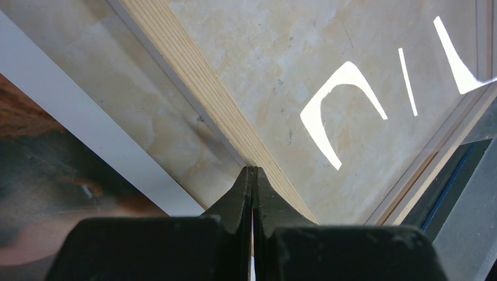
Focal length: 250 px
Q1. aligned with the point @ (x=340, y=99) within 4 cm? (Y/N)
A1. N.

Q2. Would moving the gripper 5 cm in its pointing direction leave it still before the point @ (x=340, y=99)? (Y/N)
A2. Y.

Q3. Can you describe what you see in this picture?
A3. The dark tip of my gripper points at a beige, marbled surface with pale wooden strips running diagonally across it and a few bright white shapes on the right.

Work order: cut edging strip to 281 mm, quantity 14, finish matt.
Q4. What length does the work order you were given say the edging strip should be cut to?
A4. The edging strip should be cut to 281 mm.

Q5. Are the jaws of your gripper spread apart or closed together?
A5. closed together

